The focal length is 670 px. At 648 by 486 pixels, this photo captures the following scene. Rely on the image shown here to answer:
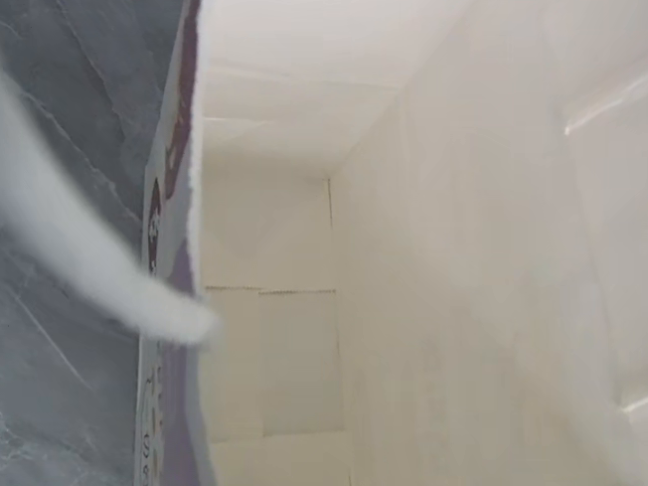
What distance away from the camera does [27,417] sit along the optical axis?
33.3 cm

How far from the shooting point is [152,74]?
1.320 ft

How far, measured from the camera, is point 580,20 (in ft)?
0.626

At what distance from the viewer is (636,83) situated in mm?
173

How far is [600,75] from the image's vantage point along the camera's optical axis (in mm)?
184

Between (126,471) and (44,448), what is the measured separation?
1.57 inches

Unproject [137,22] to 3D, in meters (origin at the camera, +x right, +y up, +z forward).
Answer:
(-0.115, 0.129, 0.409)

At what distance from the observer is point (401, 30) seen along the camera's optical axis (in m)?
0.260

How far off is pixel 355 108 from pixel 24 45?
202mm

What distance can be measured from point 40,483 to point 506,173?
0.253 m

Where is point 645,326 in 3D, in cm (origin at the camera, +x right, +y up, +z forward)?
(8.4, -2.0, 17.2)

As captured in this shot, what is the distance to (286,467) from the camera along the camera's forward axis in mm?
362

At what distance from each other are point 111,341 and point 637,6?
285mm

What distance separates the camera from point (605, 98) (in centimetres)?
18.3

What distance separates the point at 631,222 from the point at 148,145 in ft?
0.935

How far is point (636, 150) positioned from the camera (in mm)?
174

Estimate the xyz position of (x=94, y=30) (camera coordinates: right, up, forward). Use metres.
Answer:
(-0.137, 0.121, 0.399)
